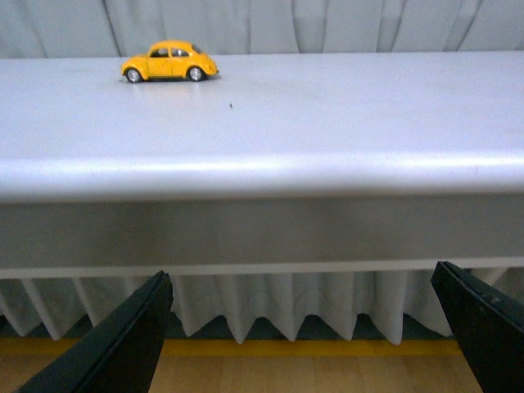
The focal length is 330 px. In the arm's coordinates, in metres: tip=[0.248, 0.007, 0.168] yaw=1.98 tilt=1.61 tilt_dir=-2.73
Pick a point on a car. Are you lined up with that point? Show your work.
Car: pixel (169, 59)
Where the gripper would land, going straight down: (286, 327)
Gap right in the image ≈ -0.119 m
Gap up in the image ≈ 0.342 m
Image right, in the arm's axes = (cos(yaw), sin(yaw)) = (cos(1.98), sin(1.98)) = (-0.398, 0.917)
Image up, in the arm's axes = (-sin(yaw), cos(yaw)) = (-0.917, -0.398)
Move = gap right × image right + gap up × image up = -0.119 × (-0.398, 0.917) + 0.342 × (-0.917, -0.398) = (-0.266, -0.245) m
Goal = tip + move = (0.248, 0.007) + (-0.266, -0.245) = (-0.018, -0.238) m
Length of the move = √((-0.266)² + (-0.245)²) = 0.362 m
Lined up (within 0.02 m)? 0.362 ≥ 0.02, so no
